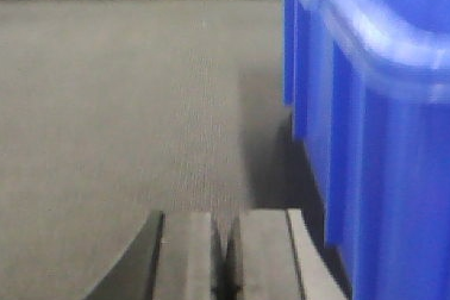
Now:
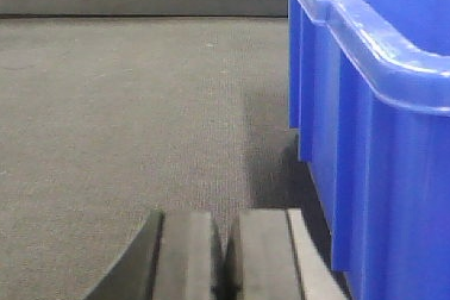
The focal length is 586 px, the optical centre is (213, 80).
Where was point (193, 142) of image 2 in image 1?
[188, 118]
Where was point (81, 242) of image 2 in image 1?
[77, 217]
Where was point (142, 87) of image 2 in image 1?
[136, 64]
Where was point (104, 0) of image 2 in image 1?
out of view
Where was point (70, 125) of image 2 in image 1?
[66, 102]
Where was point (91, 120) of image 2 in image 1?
[86, 97]
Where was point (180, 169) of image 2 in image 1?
[175, 145]
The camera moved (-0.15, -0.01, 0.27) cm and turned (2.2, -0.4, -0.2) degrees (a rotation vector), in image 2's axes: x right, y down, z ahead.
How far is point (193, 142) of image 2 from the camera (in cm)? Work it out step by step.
Same point in image 1: (188, 118)
Lens distortion: small
Without the rotation = (188, 118) rotated by (-2.2, 0.4, 0.2) degrees = (192, 141)
Shift in x = 192 - 193 = -1 px, too small to triangulate
Depth ≈ 53.1 cm
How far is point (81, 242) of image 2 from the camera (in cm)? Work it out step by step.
Same point in image 1: (77, 217)
Lens distortion: small
Without the rotation = (77, 217) rotated by (-2.2, 0.4, 0.2) degrees = (79, 240)
Shift in x = 79 - 81 = -2 px, too small to triangulate
Depth ≈ 38.6 cm
